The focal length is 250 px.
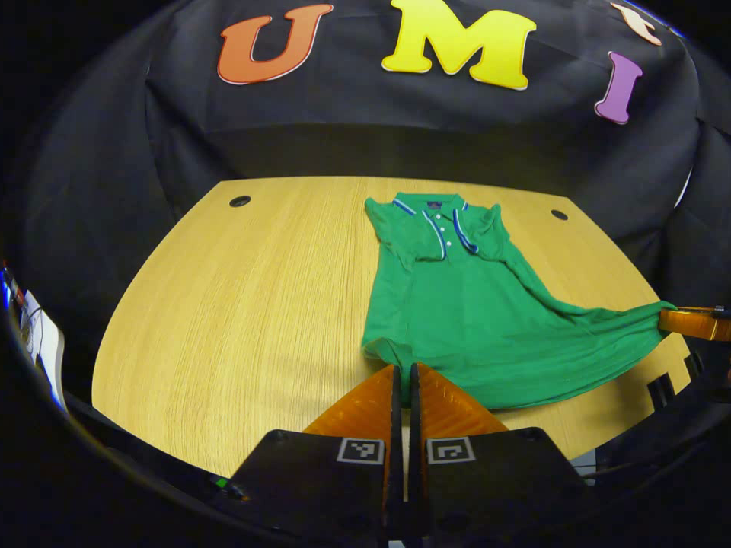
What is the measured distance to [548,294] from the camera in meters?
0.310

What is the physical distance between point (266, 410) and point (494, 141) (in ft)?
2.496

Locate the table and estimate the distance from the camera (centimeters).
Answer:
[245,304], 33.7 centimeters

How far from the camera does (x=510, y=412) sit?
0.208 metres

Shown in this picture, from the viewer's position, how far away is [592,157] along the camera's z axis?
0.402 meters

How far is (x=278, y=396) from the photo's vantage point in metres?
0.240

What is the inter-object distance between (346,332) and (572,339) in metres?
0.328

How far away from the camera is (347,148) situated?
1.728 feet

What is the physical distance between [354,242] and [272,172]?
0.365m

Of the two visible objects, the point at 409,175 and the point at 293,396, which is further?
the point at 409,175

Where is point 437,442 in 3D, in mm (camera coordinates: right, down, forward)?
(22, 65, 61)

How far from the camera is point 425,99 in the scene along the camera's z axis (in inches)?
16.45

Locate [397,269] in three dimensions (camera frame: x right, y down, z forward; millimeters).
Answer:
(50, -9, 386)

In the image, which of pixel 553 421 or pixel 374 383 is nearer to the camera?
pixel 374 383

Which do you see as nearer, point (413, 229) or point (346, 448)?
point (346, 448)

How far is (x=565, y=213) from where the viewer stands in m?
0.549

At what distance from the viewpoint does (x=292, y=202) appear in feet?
1.824

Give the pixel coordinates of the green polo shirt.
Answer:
(466, 304)

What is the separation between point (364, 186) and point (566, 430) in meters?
0.698
